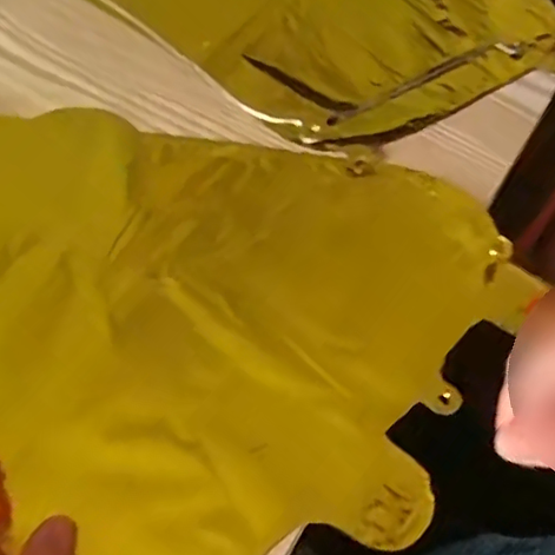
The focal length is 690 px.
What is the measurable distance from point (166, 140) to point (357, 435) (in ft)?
0.65

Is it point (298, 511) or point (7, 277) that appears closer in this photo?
point (298, 511)

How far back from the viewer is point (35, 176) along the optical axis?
0.39 m

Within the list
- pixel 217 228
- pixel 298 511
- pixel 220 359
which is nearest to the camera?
pixel 298 511

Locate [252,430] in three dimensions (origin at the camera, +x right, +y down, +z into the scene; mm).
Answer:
(-11, 69, 318)

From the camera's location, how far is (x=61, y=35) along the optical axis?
439mm

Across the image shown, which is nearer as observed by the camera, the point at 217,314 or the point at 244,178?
the point at 217,314

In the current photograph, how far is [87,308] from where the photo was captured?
34.9cm

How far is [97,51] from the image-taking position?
43.1cm

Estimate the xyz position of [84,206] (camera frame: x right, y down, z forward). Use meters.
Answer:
(-0.104, -0.039, 0.377)

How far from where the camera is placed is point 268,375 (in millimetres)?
331

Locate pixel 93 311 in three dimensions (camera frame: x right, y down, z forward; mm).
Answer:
(-91, 17, 349)

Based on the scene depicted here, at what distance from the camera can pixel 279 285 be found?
0.35m

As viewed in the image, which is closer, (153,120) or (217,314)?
(217,314)

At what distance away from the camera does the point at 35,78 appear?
1.373 ft

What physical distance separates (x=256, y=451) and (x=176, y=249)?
114 mm

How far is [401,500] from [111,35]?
32.8 cm

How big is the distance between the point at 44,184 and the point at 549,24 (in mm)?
341

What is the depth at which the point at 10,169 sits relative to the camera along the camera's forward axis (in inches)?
15.30

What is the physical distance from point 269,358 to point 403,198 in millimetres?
118

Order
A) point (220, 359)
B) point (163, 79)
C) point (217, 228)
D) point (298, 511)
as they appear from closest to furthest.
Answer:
point (298, 511)
point (220, 359)
point (217, 228)
point (163, 79)

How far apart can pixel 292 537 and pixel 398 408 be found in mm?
74

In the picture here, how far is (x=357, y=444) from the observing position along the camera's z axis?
0.32 meters
